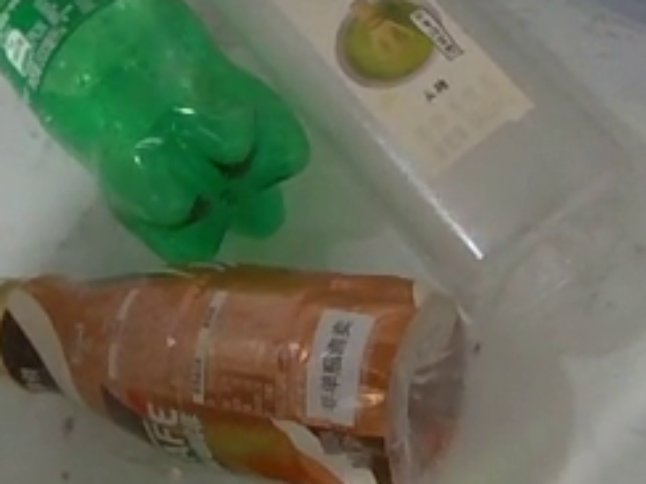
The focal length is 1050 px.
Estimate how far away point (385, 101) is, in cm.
27.7
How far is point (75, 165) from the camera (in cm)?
37.3
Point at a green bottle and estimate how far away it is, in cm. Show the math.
Pixel: (189, 144)
Edges: (57, 137), (184, 6)
Span in the image = sqrt((184 - 57)**2 + (137 - 6)**2) = 182 px
Physical span ~ 5.6 cm
Depth = focal length * physical span / span in the image = 1050 * 5.6 / 182 = 32.3 cm
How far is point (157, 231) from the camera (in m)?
0.310
